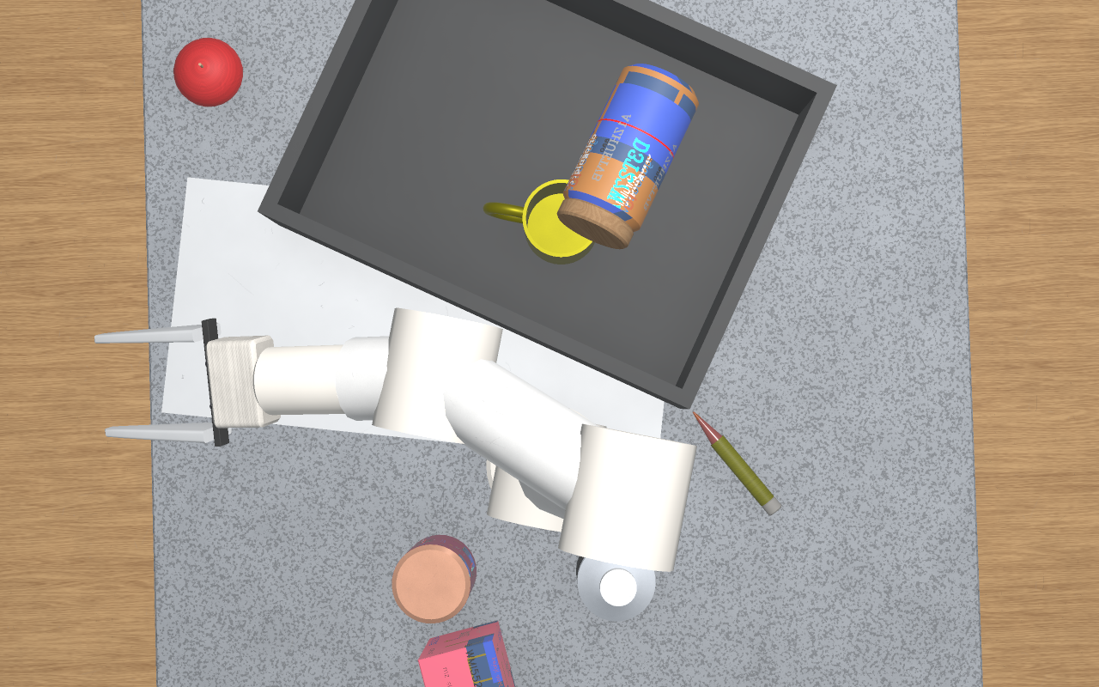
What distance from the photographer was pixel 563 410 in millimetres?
1305

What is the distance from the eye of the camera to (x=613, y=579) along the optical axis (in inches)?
58.10

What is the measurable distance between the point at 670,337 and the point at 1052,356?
1.072 metres

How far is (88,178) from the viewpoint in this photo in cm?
254.7

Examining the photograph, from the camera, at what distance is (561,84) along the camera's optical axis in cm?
164.6

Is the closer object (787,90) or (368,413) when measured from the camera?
(368,413)

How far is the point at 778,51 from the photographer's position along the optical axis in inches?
64.97

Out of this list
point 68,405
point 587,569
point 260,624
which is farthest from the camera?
point 68,405

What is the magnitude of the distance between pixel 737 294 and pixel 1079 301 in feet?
3.833

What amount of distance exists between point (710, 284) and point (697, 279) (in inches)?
0.49

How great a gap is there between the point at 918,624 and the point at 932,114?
0.462 m

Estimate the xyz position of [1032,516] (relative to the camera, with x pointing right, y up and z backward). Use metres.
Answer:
(0.673, -0.241, -2.524)

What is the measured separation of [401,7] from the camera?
164.9 cm

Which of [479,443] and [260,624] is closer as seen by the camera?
[479,443]

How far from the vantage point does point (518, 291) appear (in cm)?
164.0

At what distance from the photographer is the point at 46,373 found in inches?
99.92

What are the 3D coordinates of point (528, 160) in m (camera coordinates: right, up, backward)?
(-0.019, 0.166, -1.644)
